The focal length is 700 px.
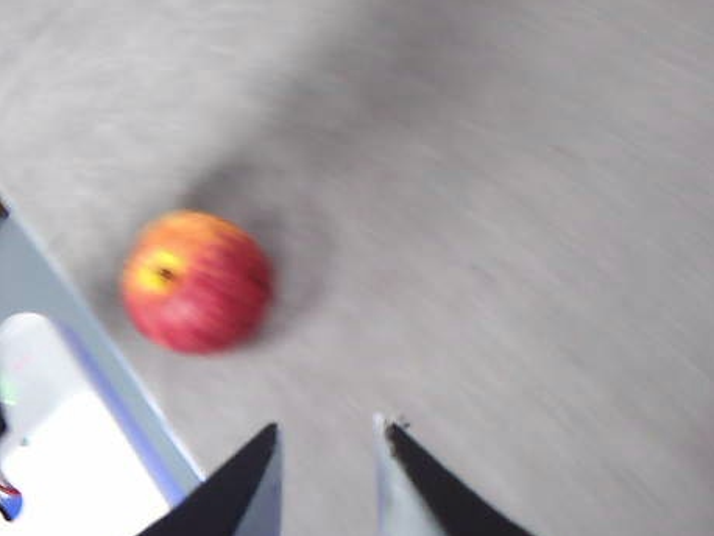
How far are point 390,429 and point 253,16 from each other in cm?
39.4

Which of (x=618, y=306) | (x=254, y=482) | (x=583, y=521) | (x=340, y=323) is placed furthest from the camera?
(x=340, y=323)

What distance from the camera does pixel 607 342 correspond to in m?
0.320

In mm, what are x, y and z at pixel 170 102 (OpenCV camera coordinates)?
(-123, -110, 468)

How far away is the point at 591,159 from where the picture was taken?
0.348 m

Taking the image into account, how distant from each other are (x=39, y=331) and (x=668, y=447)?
0.370 m

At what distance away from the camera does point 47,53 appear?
0.531 metres

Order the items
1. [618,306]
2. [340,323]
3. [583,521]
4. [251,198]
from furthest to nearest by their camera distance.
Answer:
[251,198] → [340,323] → [618,306] → [583,521]

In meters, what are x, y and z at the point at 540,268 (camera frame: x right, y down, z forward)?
(0.088, 0.001, 0.341)

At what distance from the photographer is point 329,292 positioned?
38.2cm

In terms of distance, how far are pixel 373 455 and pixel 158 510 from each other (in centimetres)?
12.9

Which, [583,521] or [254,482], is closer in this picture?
[254,482]

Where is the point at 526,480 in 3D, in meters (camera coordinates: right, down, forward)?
(0.076, 0.096, 0.315)

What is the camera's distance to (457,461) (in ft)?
1.078

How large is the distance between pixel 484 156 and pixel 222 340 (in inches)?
6.46

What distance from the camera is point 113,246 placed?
0.451 m

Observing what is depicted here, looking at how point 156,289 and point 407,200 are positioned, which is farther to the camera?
point 407,200

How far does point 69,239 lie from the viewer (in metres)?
0.467

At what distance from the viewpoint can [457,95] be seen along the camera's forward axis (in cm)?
38.7

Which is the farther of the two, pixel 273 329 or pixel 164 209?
pixel 164 209

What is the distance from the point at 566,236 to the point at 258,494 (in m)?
0.273

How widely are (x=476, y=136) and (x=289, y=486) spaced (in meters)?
0.207

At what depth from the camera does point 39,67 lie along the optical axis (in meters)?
0.530
